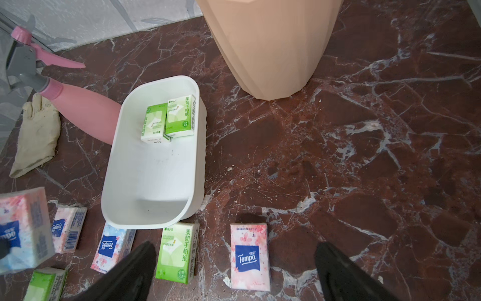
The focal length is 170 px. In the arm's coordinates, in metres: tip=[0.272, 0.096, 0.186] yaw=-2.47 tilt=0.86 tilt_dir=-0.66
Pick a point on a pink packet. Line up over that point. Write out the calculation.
Pink packet: pixel (249, 254)
Spot straight below the gripper: (264, 231)
Offset right in the picture ~ -0.022 m
Offset up in the picture ~ -0.027 m
Picture right, in the arm's axes = (cos(yaw), sin(yaw)) = (cos(-2.47), sin(-2.47)) = (-0.783, -0.622)
Picture up, in the arm's axes = (-sin(yaw), cos(yaw)) = (0.622, -0.783)
Move = offset right * picture right + offset up * picture up = -0.022 * (-0.783, -0.622) + (-0.027) * (0.622, -0.783) = (0.000, 0.035) m
Goal = tip + move = (0.272, 0.096) + (0.000, 0.035) = (0.272, 0.131) m
Length of the move = sqrt(0.000**2 + 0.035**2) = 0.035 m
Already lined up (within 0.02 m)? 0.035 >= 0.02, so no
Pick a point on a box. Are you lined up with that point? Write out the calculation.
Box: pixel (176, 262)
Spot straight below the gripper: (264, 231)
Offset right in the picture ~ -0.130 m
Offset up in the picture ~ -0.043 m
Picture right, in the arm's axes = (cos(yaw), sin(yaw)) = (cos(-2.47), sin(-2.47)) = (-0.783, -0.622)
Picture up, in the arm's axes = (-sin(yaw), cos(yaw)) = (0.622, -0.783)
Move = offset right * picture right + offset up * picture up = -0.130 * (-0.783, -0.622) + (-0.043) * (0.622, -0.783) = (0.075, 0.115) m
Goal = tip + move = (0.272, 0.096) + (0.075, 0.115) = (0.347, 0.211) m
Length of the move = sqrt(0.075**2 + 0.115**2) = 0.137 m
Lined up (within 0.02 m)? 0.137 >= 0.02, so no
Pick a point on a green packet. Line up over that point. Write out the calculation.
Green packet: pixel (45, 286)
Spot straight below the gripper: (264, 231)
Offset right in the picture ~ -0.379 m
Offset up in the picture ~ -0.093 m
Picture right, in the arm's axes = (cos(yaw), sin(yaw)) = (cos(-2.47), sin(-2.47)) = (-0.783, -0.622)
Picture up, in the arm's axes = (-sin(yaw), cos(yaw)) = (0.622, -0.783)
Move = offset right * picture right + offset up * picture up = -0.379 * (-0.783, -0.622) + (-0.093) * (0.622, -0.783) = (0.239, 0.309) m
Goal = tip + move = (0.272, 0.096) + (0.239, 0.309) = (0.511, 0.405) m
Length of the move = sqrt(0.239**2 + 0.309**2) = 0.391 m
Already lined up (within 0.02 m)? 0.391 >= 0.02, so no
